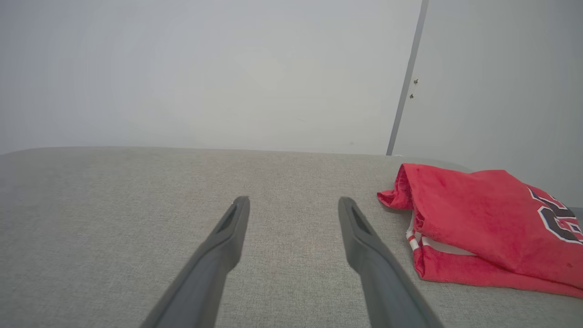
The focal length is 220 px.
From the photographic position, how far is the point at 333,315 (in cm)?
18.1

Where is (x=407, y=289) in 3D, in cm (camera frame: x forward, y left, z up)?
(6.4, -3.4, -3.1)

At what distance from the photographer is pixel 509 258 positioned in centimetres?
20.3

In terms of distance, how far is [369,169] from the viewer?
0.388m

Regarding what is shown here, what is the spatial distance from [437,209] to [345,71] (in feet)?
1.409

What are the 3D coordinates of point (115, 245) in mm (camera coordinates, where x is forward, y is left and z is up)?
(233, 185, -68)

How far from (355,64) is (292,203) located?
0.421 meters

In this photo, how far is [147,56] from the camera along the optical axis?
0.554 metres

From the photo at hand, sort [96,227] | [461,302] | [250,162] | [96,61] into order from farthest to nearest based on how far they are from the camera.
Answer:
[96,61], [250,162], [96,227], [461,302]

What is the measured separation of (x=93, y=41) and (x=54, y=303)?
0.650 metres

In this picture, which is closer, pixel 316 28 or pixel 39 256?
pixel 39 256

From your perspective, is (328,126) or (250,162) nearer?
(250,162)

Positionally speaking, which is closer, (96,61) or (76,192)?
(76,192)

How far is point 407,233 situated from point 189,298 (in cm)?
23.9

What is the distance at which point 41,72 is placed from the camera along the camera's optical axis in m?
0.583

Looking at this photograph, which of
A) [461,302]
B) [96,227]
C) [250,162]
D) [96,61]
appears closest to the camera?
[461,302]

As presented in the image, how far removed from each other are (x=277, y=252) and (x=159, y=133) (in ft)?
1.988

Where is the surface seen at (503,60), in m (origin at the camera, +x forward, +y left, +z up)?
(0.558, -0.553, 0.313)

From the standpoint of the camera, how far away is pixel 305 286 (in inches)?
7.85

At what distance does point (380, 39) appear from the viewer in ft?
1.659

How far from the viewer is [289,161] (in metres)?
0.410

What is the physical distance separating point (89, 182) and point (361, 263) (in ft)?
1.375

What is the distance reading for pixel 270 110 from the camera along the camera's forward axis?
0.603m
